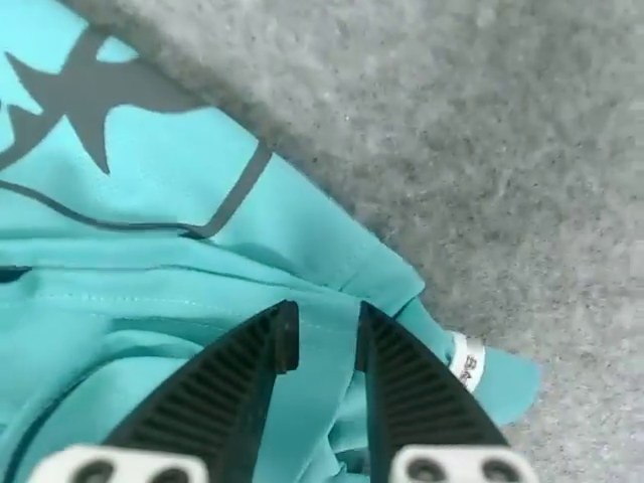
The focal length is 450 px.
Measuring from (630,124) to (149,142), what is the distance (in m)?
0.14

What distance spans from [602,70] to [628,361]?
0.340 ft

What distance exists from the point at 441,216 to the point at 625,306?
0.08 m

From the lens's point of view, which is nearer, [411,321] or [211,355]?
[211,355]

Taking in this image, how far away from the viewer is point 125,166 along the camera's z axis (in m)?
0.12

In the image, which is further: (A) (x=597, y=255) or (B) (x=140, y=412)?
(A) (x=597, y=255)

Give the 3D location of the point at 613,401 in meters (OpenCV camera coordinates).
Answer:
(0.106, 0.060, 0.171)

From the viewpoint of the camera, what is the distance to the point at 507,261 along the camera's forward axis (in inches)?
5.90

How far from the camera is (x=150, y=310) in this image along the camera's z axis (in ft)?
0.44

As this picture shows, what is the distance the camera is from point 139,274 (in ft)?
0.43

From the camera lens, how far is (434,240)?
0.14 meters

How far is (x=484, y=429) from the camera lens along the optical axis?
83 mm

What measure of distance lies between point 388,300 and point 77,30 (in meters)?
0.10

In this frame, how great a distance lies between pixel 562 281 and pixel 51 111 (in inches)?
6.29

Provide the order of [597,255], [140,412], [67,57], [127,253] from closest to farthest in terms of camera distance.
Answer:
[140,412]
[67,57]
[127,253]
[597,255]

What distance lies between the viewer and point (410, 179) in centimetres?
13.9

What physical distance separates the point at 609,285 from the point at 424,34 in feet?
0.34

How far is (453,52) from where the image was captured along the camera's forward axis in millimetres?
129

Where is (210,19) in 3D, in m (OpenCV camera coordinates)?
(-0.032, -0.059, 0.121)

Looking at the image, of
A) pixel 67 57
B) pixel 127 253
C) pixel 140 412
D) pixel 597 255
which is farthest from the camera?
pixel 597 255

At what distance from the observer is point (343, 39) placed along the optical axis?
0.12 metres

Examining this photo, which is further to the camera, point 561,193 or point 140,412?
point 561,193

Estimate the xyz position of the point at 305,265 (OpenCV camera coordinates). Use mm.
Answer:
(-8, 7, 132)
